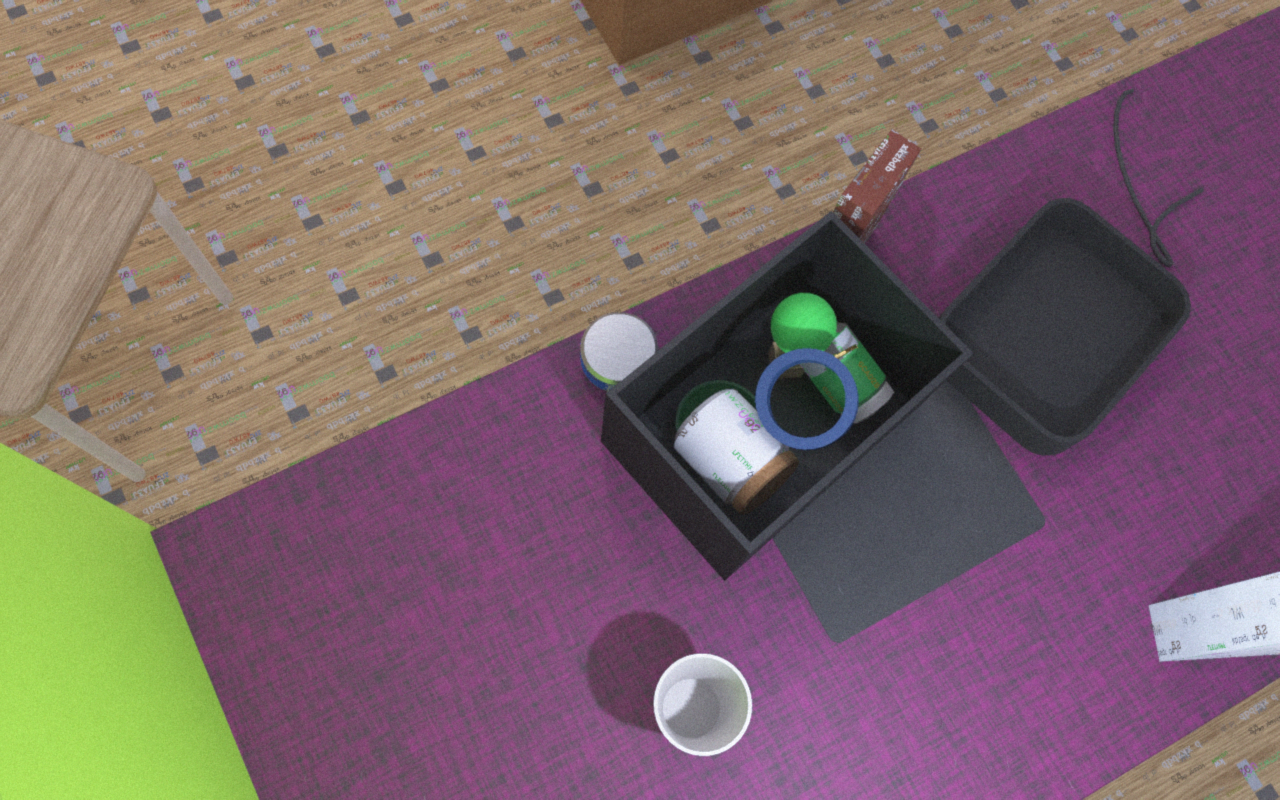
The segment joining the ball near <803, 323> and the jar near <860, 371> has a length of 9.9 cm.
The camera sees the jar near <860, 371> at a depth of 116.0 cm.
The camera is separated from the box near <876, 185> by 111.0 cm.
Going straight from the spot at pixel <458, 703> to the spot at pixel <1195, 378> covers 89.8 cm.
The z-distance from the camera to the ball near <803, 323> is 110.5 cm.
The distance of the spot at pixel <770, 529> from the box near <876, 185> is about 36.6 cm.
